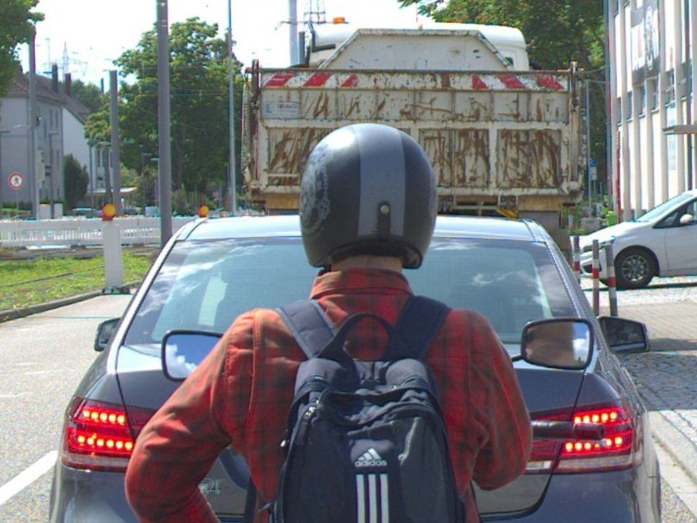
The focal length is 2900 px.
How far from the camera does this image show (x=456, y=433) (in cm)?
484

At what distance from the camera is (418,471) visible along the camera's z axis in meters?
4.60

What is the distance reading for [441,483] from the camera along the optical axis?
4589mm

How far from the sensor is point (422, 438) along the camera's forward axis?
464 cm

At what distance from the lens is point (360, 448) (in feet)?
15.3
